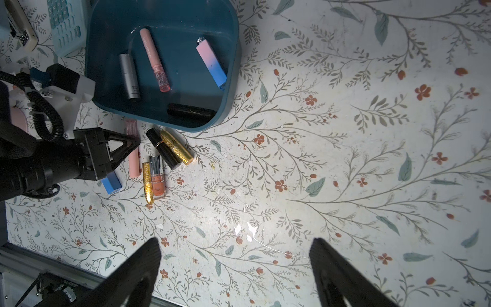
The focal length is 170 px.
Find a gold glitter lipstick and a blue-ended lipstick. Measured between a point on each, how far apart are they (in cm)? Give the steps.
Gold glitter lipstick: at (177, 147), depth ~ 29.6 cm
Blue-ended lipstick: at (112, 183), depth ~ 34.3 cm
Offset in the image plane ~ 16.1 cm
Depth offset = 34.3 - 29.6 = 4.7 cm
Distance = sqrt(offset in the image plane**2 + depth offset**2) = sqrt(16.1**2 + 4.7**2) = 16.8 cm
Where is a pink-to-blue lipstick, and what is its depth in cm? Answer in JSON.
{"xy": [211, 65], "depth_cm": 26.0}
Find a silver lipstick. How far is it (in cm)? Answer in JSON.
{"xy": [130, 77], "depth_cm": 30.0}
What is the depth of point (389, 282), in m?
0.239
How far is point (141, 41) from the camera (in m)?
0.310
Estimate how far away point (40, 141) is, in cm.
20.9
